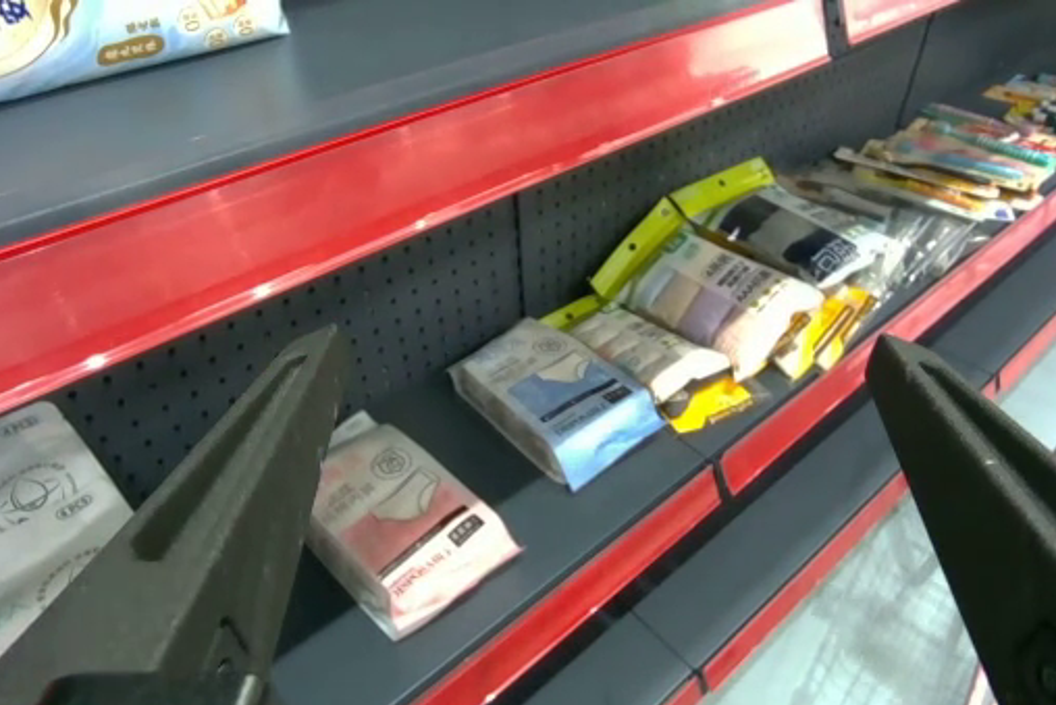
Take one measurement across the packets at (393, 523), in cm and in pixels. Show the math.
True span ~ 13.1 cm
Opposite edges: (333, 577), (449, 473)
Apparent span = sqrt((449 - 333)**2 + (577 - 473)**2) = 156 px
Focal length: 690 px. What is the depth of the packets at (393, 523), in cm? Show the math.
Depth = focal length * true span / apparent span = 690 * 13.1 / 156 = 57.9 cm
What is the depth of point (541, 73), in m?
0.281
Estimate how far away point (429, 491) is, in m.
0.606
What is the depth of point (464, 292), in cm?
78.4
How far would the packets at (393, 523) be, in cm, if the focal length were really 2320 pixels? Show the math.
Depth = focal length * true span / apparent span = 2320 * 13.1 / 156 = 194.8 cm
